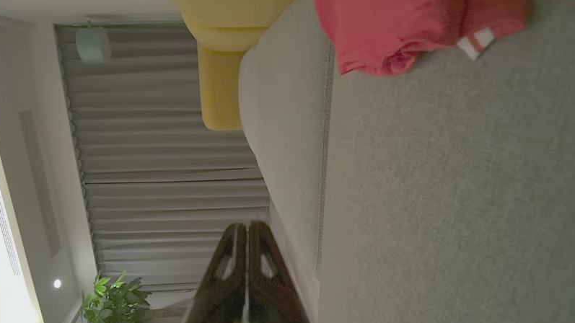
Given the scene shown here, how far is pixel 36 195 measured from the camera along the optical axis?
10.271ft

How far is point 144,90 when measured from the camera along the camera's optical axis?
3.504 m

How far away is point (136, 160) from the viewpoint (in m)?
3.627

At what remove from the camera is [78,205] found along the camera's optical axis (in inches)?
139.79

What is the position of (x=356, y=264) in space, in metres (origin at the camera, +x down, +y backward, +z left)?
(0.085, -0.294, -0.057)

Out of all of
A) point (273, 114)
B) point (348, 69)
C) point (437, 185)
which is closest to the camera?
point (437, 185)

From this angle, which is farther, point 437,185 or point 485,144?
point 437,185

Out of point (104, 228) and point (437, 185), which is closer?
point (437, 185)

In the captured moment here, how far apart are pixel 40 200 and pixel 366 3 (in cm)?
389.2

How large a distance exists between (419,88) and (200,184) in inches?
147.39

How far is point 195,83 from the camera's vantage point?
3.574 m

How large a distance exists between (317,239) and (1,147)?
317.7cm

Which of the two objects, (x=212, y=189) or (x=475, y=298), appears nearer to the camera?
(x=475, y=298)

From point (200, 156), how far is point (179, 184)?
0.388 metres

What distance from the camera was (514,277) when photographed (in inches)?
5.75

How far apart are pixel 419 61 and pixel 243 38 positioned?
1.637 m

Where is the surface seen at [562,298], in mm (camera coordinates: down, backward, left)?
(48, -128, -95)

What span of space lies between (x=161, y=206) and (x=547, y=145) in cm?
396.8

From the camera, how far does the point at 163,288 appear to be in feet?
13.093

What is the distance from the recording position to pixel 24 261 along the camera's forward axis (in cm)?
274.8

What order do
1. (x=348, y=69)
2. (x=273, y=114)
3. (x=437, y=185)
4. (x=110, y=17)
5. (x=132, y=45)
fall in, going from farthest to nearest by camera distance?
(x=132, y=45)
(x=110, y=17)
(x=273, y=114)
(x=348, y=69)
(x=437, y=185)

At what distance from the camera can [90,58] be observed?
2880 millimetres

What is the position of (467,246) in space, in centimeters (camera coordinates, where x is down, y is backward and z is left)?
(4.0, -17.1, -8.3)
